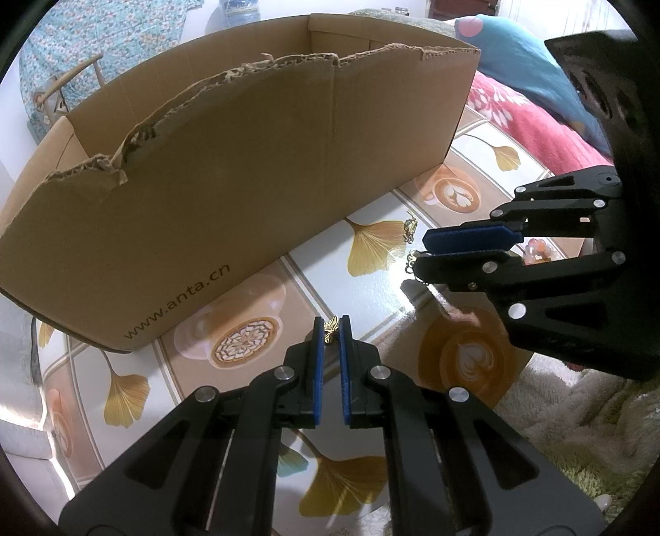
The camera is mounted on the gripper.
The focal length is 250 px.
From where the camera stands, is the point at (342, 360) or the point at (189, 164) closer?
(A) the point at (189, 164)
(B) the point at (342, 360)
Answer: (A) the point at (189, 164)
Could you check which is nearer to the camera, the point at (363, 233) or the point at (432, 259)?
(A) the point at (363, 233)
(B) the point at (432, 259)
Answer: (B) the point at (432, 259)
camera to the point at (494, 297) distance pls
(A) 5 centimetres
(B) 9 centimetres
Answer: (B) 9 centimetres
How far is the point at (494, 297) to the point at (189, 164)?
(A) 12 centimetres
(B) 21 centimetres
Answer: (A) 12 centimetres
